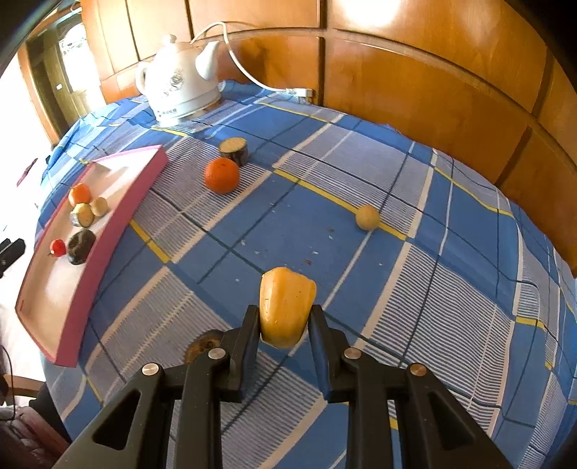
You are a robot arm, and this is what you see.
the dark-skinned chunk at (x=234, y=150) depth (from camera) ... 23.4 cm
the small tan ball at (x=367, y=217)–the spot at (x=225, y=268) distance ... 13.6 cm
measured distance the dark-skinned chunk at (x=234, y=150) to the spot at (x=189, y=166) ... 7.3 cm
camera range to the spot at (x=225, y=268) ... 18.6 cm
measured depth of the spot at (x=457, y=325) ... 14.7 cm
